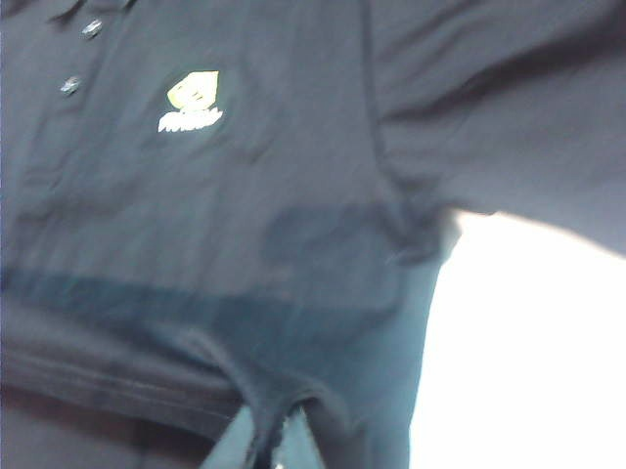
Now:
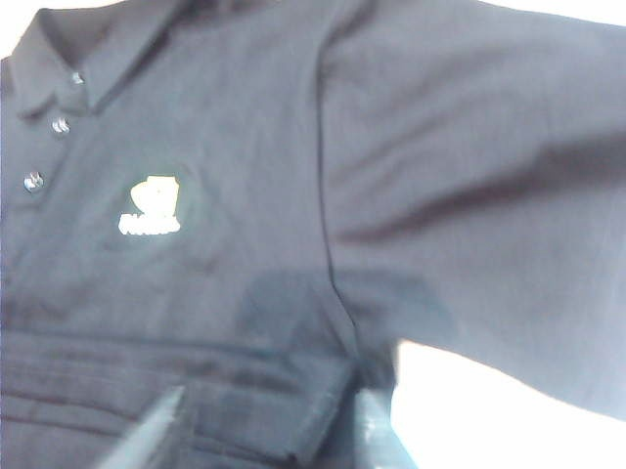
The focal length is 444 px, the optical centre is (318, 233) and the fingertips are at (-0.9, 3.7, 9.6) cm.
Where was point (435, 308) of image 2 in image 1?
[495, 178]
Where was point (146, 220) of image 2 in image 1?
[187, 116]
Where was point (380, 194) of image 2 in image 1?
[434, 69]
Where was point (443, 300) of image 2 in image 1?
[504, 170]
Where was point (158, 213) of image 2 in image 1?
[199, 108]
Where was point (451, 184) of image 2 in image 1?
[515, 48]
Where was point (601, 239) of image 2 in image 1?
out of view
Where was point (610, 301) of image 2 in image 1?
out of view
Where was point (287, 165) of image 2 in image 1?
[331, 49]
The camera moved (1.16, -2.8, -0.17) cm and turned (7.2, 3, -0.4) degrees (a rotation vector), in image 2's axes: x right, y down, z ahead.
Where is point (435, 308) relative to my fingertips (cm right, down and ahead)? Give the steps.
In image 1: (495, 178)
Lens distortion: small
With the camera's turn undone = (495, 178) rotated by (-7.2, -3, 0.4) degrees = (468, 236)
Shift in y = 236 - 308 = -72 px
Pixels from centre = 236 - 233 = 3 px
Depth = (focal length * move down - pixels from centre * move ahead) / shift = (444 * (-2.8) - 3 * (-0.17)) / (-72) = (-1243.2 - (-0.51)) / (-72) = -1242.69 / (-72) = 17.3 cm
Right of the camera = (x - centre x) * depth / focal length = (435 - 318) * 17.3 / 444 = 4.6 cm
Down from the camera = (y - centre y) * depth / focal length = (308 - 233) * 17.3 / 444 = 2.9 cm
From the fingertips = (right, down, depth) - fingertips = (4.6, 2.9, 17.3) - (-0.9, 3.7, 9.6) = (5.5, -0.8, 7.7) cm
Is that point where the fingertips would close? no
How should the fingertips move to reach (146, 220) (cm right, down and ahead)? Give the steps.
In image 1: (187, 116)
Lens distortion: small
With the camera's turn undone = (187, 116) rotated by (-7.2, -3, 0.4) degrees = (166, 172)
Shift in y = 172 - 220 = -48 px
Pixels from centre = 172 - 233 = -61 px
Depth = (focal length * move down - pixels from centre * move ahead) / shift = (444 * (-2.8) - (-61) * (-0.17)) / (-48) = (-1243.2 - 10.37) / (-48) = -1253.57 / (-48) = 26.1 cm
Right of the camera = (x - centre x) * depth / focal length = (146 - 318) * 26.1 / 444 = -10.1 cm
Down from the camera = (y - centre y) * depth / focal length = (220 - 233) * 26.1 / 444 = -0.8 cm
From the fingertips = (right, down, depth) - fingertips = (-10.1, -0.8, 26.1) - (-0.9, 3.7, 9.6) = (-9.2, -4.5, 16.5) cm
Is that point where the fingertips would close? no
